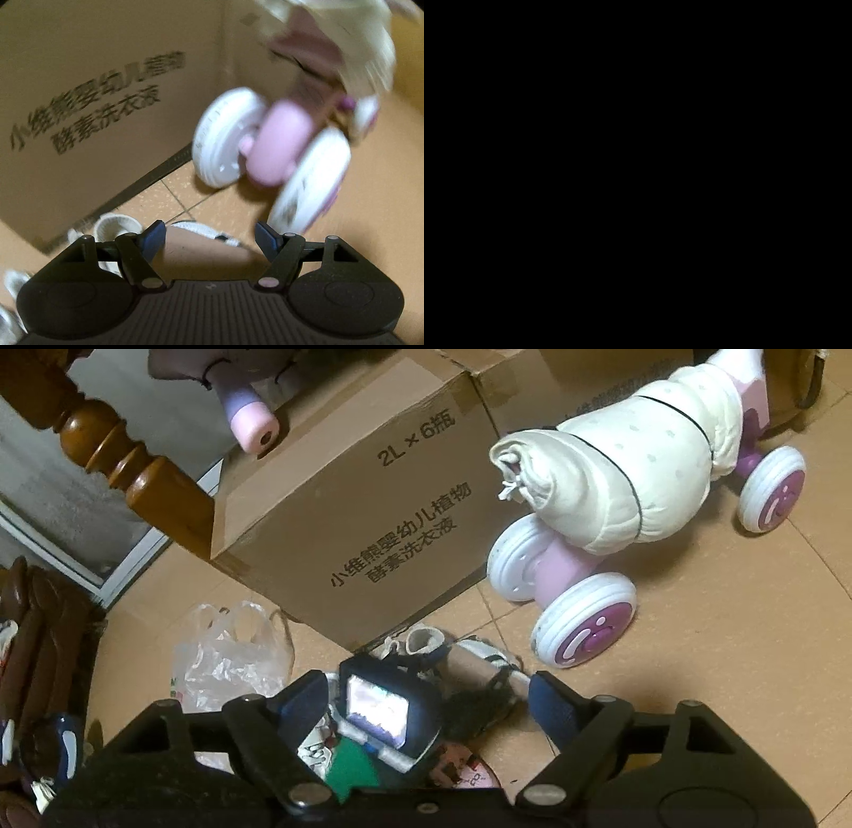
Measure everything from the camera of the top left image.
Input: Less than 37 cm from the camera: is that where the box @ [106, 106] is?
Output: yes
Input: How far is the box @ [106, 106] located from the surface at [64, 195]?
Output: about 11.5 cm
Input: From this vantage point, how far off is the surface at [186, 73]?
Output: about 22.1 cm
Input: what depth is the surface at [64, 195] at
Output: about 18.6 cm
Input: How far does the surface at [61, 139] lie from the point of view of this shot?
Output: about 15.3 cm
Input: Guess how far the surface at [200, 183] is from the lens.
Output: about 30.1 cm
